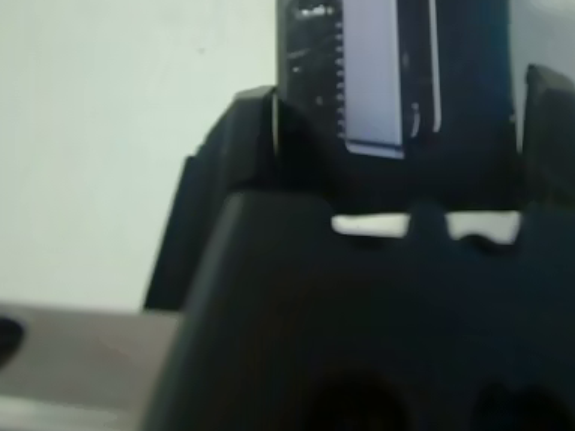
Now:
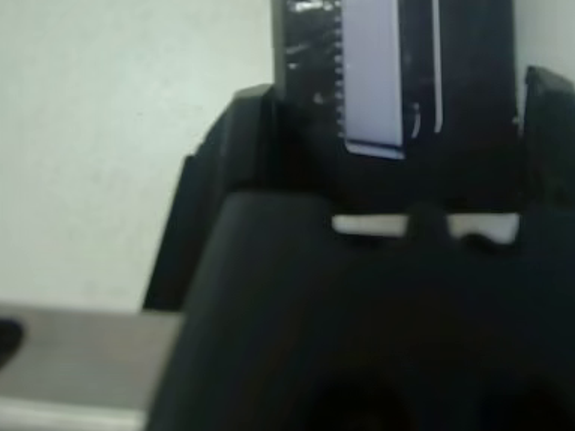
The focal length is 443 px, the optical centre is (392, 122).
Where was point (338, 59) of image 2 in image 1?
moved
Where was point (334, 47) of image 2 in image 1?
moved
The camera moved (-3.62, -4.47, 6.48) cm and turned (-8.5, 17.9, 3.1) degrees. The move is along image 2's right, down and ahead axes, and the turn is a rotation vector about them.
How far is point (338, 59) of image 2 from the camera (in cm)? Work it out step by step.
Same point in image 1: it moved, so can't triangulate
Depth ≈ 9.8 cm
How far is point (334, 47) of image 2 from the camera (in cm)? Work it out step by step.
Same point in image 1: it moved, so can't triangulate
Depth ≈ 9.8 cm
